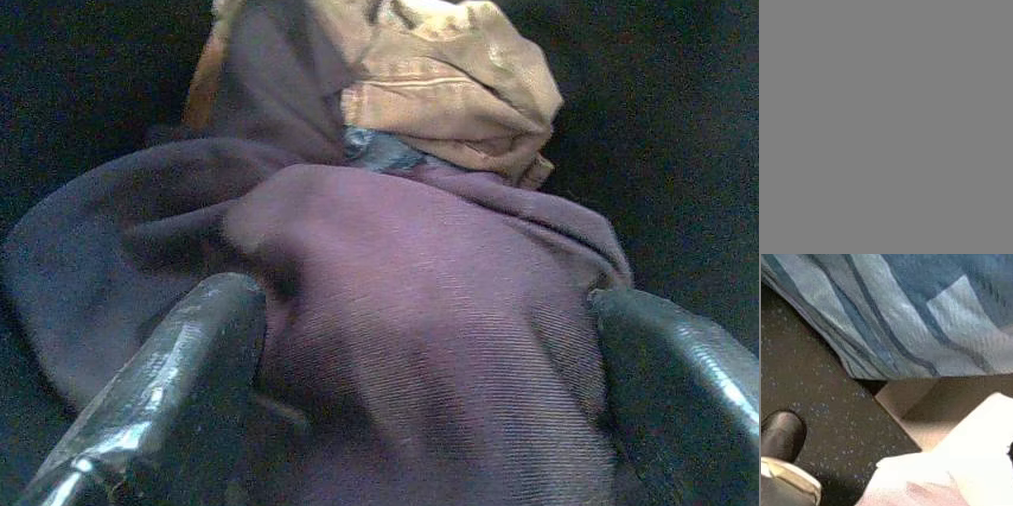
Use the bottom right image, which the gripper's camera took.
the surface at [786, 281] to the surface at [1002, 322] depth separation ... 5 inches.
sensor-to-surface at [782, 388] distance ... 24 inches.
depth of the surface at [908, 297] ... 10 inches.
